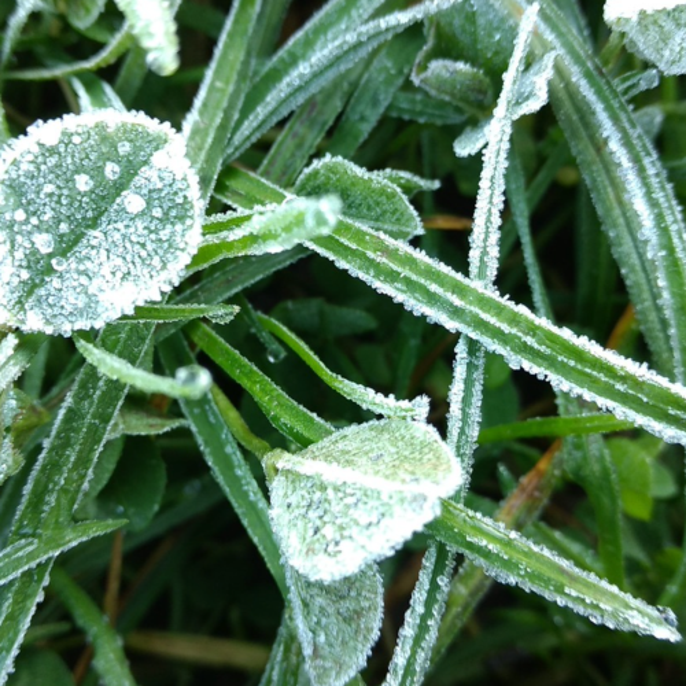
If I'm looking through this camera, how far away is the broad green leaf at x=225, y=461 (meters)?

Close to 0.108 meters.

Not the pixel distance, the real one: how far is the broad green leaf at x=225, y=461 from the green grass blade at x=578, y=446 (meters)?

I get 0.035 meters.

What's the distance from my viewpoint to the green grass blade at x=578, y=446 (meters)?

Looks like 0.116 meters.

